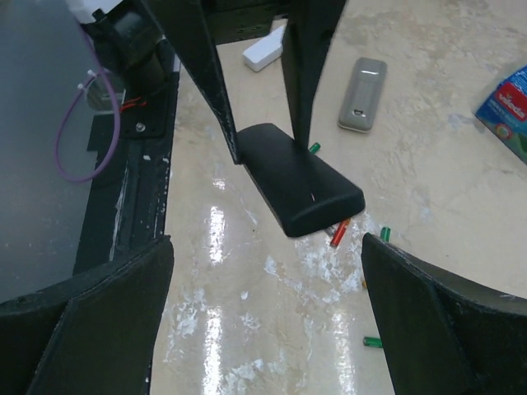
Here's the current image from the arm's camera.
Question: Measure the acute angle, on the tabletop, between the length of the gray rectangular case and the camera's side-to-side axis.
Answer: about 70 deg

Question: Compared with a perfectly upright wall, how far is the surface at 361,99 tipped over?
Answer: about 88 deg

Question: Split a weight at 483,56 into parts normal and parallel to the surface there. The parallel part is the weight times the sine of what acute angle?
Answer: about 0 deg

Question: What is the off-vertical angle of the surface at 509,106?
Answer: about 1 deg

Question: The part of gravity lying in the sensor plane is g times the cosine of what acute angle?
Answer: about 67 deg

